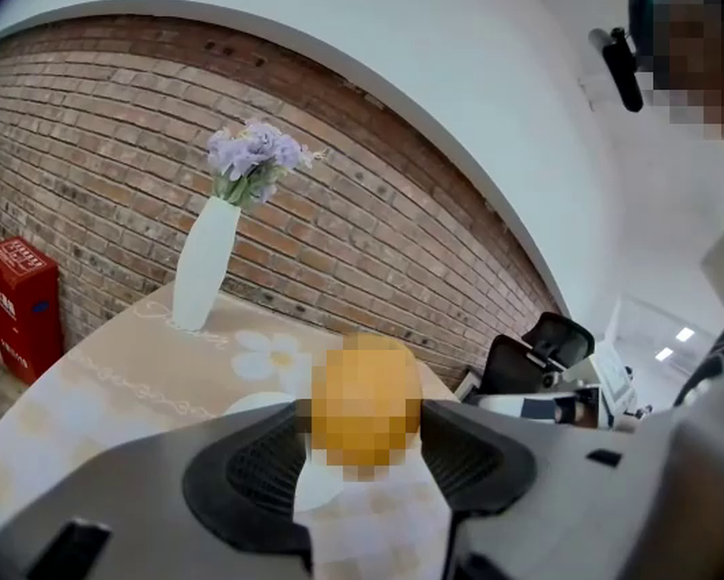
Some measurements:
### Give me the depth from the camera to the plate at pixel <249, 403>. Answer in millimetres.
Around 217 millimetres

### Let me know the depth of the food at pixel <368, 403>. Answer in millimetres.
Around 87 millimetres

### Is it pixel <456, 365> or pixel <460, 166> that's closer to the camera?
Pixel <460, 166>

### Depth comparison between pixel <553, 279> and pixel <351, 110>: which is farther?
Pixel <553, 279>

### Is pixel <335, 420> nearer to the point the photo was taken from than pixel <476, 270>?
Yes

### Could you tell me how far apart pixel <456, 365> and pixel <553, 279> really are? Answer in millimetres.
Around 767 millimetres

